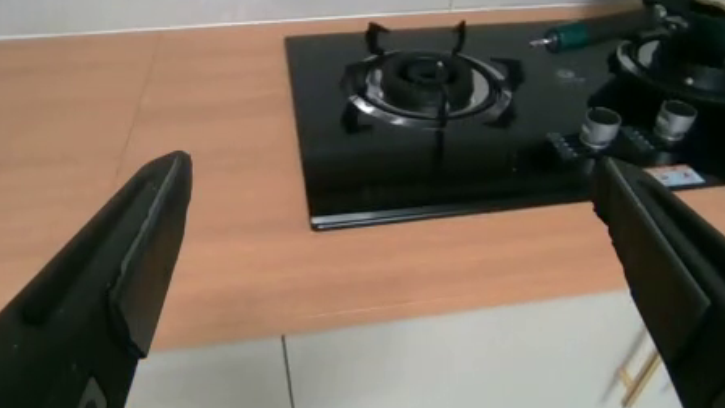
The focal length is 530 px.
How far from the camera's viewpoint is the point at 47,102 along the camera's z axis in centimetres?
65.6

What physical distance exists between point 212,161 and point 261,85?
0.170 m

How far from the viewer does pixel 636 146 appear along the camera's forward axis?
600mm

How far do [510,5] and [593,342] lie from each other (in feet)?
1.980

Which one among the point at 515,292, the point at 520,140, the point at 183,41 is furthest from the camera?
the point at 183,41

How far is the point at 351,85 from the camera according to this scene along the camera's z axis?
2.256 ft

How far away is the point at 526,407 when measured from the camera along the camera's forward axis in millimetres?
675

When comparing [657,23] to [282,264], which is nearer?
[282,264]

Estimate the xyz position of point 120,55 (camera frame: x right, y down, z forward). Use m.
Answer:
(-0.352, -0.216, 0.755)

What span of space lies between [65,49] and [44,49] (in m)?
0.032

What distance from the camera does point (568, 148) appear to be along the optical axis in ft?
1.971

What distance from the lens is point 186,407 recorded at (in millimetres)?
519

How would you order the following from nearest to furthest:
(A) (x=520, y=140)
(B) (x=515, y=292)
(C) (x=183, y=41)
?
(B) (x=515, y=292) < (A) (x=520, y=140) < (C) (x=183, y=41)

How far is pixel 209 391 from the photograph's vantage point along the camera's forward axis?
0.505 meters

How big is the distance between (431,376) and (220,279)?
253 mm

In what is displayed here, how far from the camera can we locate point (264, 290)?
1.461 ft

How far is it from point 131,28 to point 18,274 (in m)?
0.511

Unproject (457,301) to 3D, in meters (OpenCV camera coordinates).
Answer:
(0.080, 0.082, 0.453)

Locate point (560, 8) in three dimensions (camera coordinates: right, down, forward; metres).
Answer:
(0.350, -0.345, 0.924)

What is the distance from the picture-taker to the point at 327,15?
0.871 metres

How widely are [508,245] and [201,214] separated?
11.48 inches

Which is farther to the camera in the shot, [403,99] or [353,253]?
[403,99]
